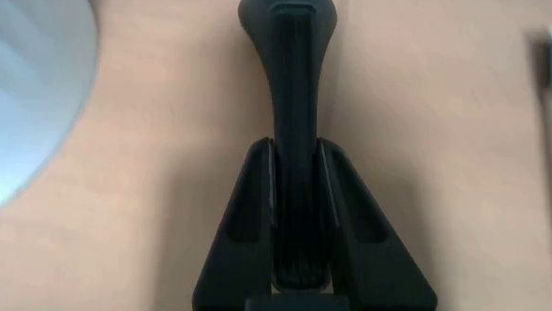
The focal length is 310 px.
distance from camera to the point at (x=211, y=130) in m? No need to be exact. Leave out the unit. 0.15
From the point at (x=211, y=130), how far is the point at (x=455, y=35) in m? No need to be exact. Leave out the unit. 0.14
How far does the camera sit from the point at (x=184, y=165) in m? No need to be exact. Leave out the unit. 0.15
